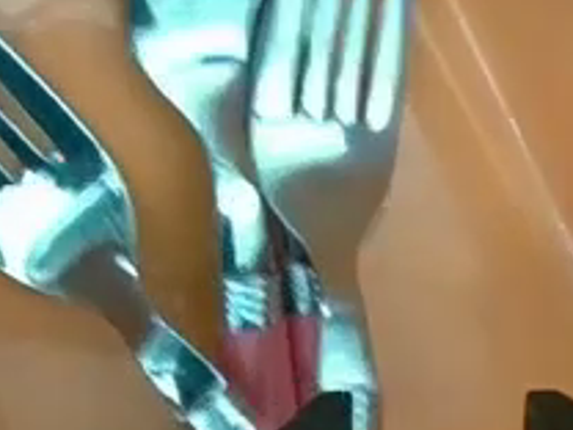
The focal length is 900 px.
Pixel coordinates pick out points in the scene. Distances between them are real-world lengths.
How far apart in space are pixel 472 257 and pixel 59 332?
8.0 cm

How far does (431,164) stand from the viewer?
17.1cm

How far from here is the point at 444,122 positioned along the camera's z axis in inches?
6.71

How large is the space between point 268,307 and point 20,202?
0.135 feet

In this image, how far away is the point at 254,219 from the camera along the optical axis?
14.4 centimetres

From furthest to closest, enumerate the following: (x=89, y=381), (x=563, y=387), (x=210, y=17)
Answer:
(x=563, y=387), (x=89, y=381), (x=210, y=17)

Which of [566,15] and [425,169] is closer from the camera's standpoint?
[566,15]

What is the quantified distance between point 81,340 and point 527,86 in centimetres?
9.2

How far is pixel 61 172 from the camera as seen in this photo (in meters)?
0.140

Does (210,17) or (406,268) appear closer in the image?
(210,17)

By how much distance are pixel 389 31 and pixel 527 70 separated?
3.1cm

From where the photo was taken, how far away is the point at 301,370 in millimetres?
144

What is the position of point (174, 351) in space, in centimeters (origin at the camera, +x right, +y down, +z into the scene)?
(-1.8, 2.2, 14.4)

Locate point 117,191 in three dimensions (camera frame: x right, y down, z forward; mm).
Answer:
(-26, -3, 141)

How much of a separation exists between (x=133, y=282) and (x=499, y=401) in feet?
0.280

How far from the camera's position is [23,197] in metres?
0.138

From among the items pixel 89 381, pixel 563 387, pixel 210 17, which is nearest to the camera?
pixel 210 17

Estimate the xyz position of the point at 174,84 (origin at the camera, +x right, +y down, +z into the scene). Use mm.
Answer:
(-17, -20, 140)

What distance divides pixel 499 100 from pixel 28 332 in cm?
9.5

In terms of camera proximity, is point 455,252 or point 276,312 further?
point 455,252

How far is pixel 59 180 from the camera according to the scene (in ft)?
0.458

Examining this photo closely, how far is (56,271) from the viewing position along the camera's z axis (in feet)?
0.457

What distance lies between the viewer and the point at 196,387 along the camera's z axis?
0.143 m
